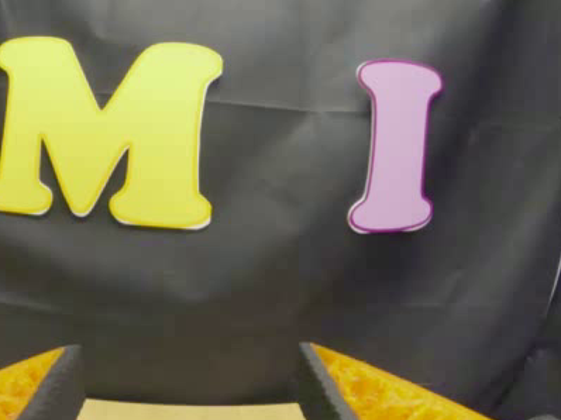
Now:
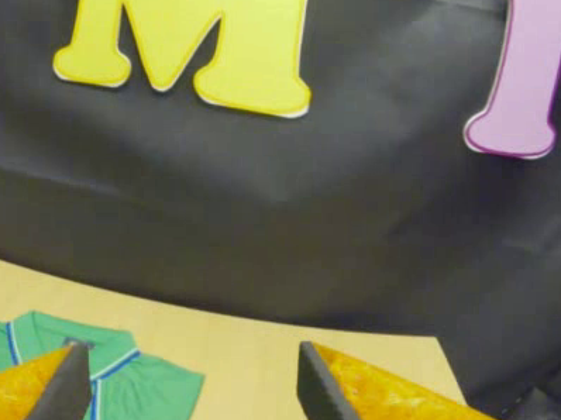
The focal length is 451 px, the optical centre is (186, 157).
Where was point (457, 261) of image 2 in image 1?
[367, 328]
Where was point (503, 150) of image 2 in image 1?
[386, 227]
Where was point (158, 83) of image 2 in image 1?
[78, 210]
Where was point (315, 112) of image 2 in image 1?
[216, 221]
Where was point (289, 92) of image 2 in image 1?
[193, 208]
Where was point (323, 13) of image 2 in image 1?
[215, 132]
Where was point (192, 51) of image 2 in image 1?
[105, 179]
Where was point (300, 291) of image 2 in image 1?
[227, 377]
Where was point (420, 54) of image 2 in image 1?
[301, 159]
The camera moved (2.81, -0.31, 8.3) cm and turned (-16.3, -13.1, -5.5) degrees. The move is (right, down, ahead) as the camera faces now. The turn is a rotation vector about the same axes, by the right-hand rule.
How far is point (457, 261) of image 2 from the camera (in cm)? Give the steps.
Same point in image 1: (367, 328)
Lens distortion: too large to triangulate
Estimated depth ≈ 56.5 cm
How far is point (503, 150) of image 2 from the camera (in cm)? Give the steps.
Same point in image 1: (386, 227)
Lens distortion: too large to triangulate
Estimated depth ≈ 49.5 cm
